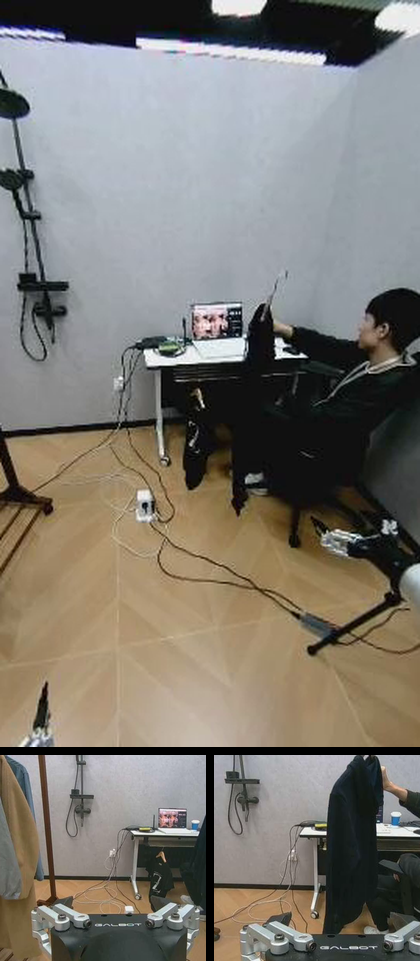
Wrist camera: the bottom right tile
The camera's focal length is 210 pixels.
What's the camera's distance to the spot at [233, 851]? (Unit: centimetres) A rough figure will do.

222

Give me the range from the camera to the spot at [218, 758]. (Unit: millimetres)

1941

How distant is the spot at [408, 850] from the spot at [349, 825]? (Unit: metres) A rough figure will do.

1.09

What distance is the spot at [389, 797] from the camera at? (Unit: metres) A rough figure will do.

1.89

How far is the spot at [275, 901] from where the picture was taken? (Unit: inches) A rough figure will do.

82

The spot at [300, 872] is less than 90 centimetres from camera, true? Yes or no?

no

